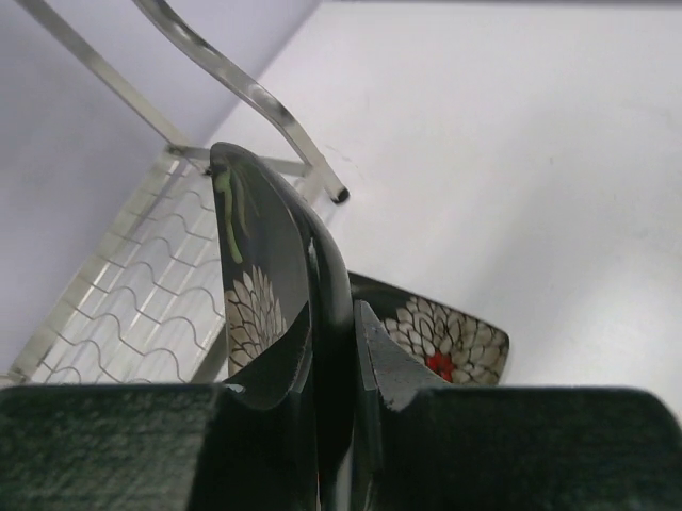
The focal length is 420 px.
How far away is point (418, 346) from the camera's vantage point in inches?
14.99

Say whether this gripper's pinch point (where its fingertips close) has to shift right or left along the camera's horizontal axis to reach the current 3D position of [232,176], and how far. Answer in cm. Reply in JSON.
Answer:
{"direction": "left", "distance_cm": 5.7}

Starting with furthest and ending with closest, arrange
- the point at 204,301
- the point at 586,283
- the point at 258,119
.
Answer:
the point at 258,119 → the point at 204,301 → the point at 586,283

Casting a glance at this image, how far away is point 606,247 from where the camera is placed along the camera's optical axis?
14.16 inches

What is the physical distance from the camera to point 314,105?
0.623 meters

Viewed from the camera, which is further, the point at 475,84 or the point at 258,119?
the point at 258,119

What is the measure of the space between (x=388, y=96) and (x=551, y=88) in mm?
203

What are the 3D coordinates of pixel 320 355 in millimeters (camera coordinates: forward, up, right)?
(99, -22, -5)

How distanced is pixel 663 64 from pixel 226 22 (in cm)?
60.0

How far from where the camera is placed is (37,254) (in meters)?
0.579

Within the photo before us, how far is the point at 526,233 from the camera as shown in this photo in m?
0.395

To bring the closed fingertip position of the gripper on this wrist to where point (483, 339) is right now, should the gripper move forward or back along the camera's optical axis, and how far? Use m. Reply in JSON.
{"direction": "forward", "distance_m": 0.198}

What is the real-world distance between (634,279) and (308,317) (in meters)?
0.331

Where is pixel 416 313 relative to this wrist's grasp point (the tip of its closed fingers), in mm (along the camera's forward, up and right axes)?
(239, -30, 69)

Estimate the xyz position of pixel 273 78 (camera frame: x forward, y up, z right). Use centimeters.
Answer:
(71.0, 31.4, -11.9)

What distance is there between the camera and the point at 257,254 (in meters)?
0.209

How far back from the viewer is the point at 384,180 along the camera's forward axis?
49.8 centimetres

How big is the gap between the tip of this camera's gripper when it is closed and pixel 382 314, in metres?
0.261

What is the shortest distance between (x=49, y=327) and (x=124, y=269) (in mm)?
123

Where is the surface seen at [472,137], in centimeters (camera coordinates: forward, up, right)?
(47.3, 14.1, 14.7)

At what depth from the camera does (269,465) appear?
49mm

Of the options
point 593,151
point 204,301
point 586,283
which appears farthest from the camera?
point 204,301

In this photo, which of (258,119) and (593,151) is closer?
(593,151)

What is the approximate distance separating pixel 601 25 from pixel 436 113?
0.666 feet

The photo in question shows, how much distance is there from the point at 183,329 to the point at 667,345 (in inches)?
17.50

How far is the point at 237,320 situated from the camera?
265 mm

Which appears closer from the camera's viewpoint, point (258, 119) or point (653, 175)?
point (653, 175)
